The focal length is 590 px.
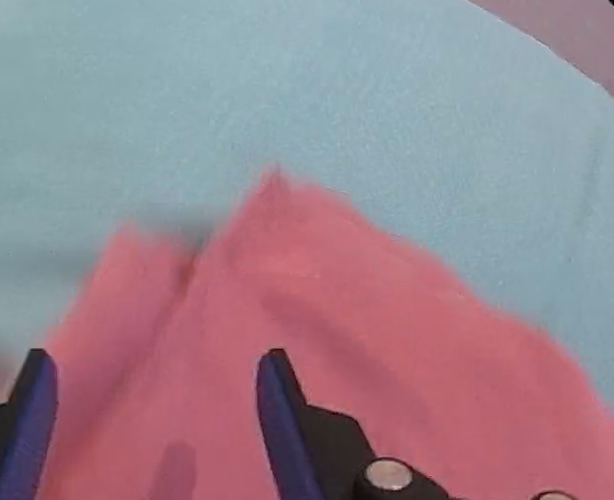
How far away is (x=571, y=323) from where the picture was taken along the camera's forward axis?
0.648 ft

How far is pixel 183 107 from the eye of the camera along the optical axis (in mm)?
209

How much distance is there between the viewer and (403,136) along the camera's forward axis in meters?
0.22

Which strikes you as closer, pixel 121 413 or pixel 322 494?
pixel 322 494

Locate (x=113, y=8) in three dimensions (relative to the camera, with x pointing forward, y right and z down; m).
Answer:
(0.253, -0.089, -0.116)

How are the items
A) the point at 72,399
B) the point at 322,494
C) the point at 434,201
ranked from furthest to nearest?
the point at 434,201
the point at 72,399
the point at 322,494

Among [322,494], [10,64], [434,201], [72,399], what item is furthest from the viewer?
[10,64]

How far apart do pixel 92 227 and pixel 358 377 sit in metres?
0.10

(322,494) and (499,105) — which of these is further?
(499,105)

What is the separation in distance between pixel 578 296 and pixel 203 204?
0.463 feet

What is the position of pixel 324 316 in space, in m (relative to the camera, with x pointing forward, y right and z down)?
(0.177, 0.006, 0.020)

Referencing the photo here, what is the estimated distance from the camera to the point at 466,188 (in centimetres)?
21.2

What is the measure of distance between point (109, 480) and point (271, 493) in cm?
4.4

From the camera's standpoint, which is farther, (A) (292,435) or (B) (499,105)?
(B) (499,105)

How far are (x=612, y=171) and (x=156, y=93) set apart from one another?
7.77 inches

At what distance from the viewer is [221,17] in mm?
237

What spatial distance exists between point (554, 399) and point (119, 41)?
222 millimetres

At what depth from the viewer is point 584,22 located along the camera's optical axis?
0.28 meters

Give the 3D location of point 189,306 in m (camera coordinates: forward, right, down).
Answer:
(0.168, -0.034, 0.016)

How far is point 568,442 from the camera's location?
0.18m

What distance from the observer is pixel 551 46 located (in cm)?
26.1

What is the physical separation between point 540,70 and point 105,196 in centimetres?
20.0

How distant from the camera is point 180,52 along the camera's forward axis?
0.739 ft
